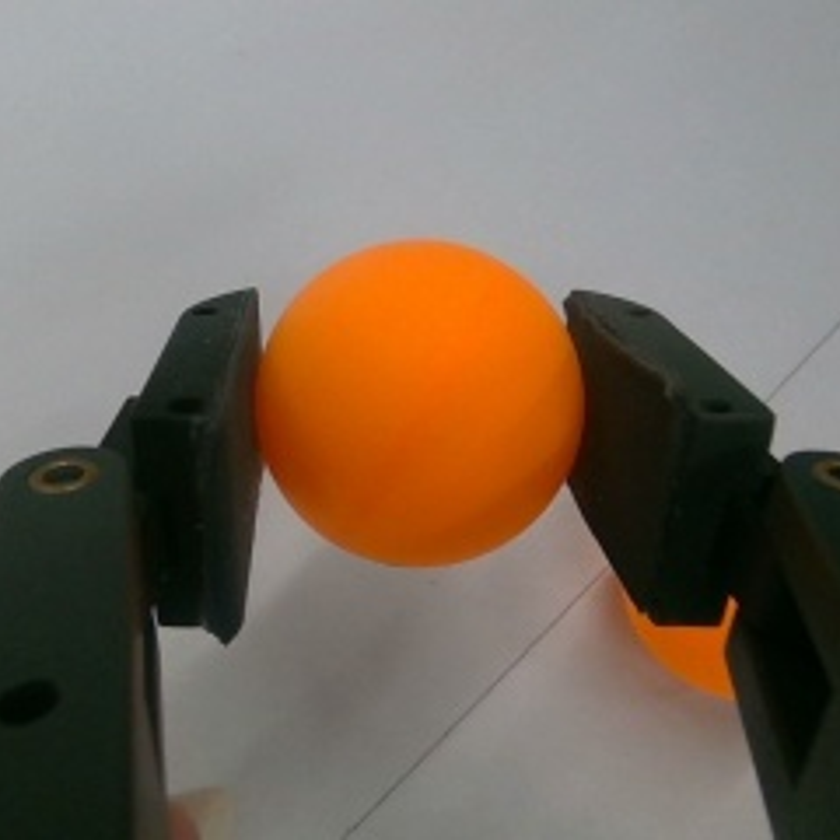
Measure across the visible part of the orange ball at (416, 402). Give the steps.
Actual size: about 4.1 cm
Edges: (257, 402), (582, 402)
Size in the image = 582 - 257 = 325 px
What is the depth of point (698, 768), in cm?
13.8
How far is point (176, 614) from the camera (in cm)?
8.8
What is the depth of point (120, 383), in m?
0.160
